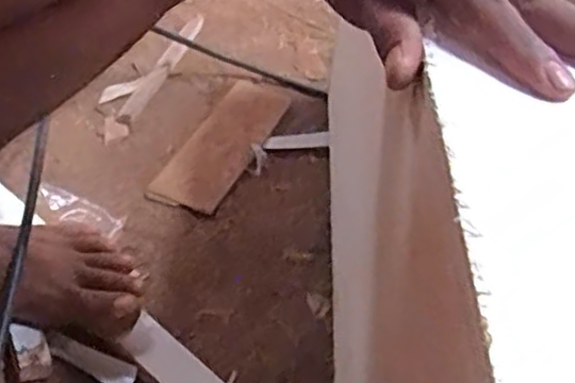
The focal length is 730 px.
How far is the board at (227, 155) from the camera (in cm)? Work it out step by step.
Edges: (265, 85), (176, 208)
True size ≈ 15.7 cm
Size in pixels = √((265 - 176)² + (208 - 85)²) = 152 px
Depth = focal length · true size / size in pixels = 730 · 15.7 / 152 = 75.4 cm
